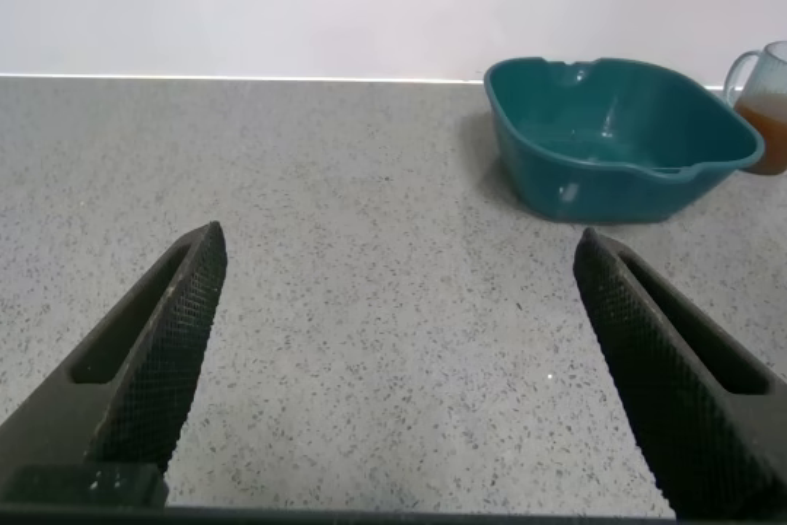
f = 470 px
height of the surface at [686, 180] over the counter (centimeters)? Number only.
7.0
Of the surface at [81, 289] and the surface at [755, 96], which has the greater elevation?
surface at [755, 96]
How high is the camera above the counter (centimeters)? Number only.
26.5
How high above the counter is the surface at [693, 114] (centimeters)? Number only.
6.3
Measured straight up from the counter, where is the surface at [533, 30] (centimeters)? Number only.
6.7
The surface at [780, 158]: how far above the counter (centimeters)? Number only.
2.2
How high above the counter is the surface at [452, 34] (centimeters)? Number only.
6.0
